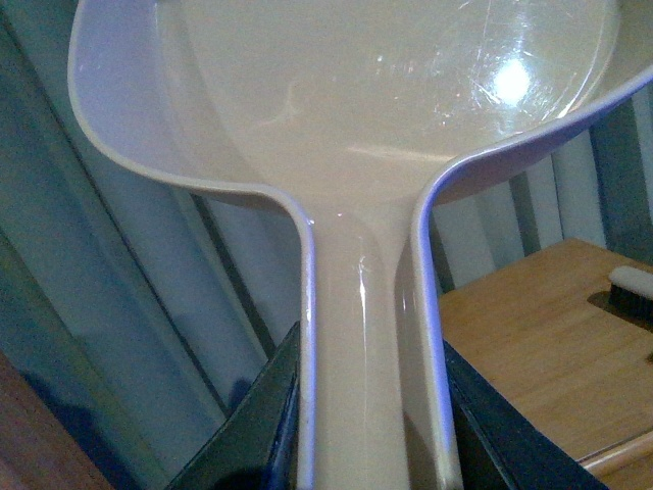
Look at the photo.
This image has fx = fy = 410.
1. Would you say the point at (x=573, y=211) lies more than 17 inches from where the camera is? Answer yes or no.
Yes.
2. Would you say the point at (x=284, y=395) lies more than 5.1 inches from where the camera is? Answer yes or no.
No.
3. Would you say the point at (x=483, y=351) lies more than 60 inches from where the camera is? Answer yes or no.
No.
4. Would you say the point at (x=453, y=412) lies more than 1.2 inches from where the camera is? Answer yes or no.
Yes.
5. Would you say the point at (x=585, y=372) lies more than 30 inches from where the camera is? Answer yes or no.
No.
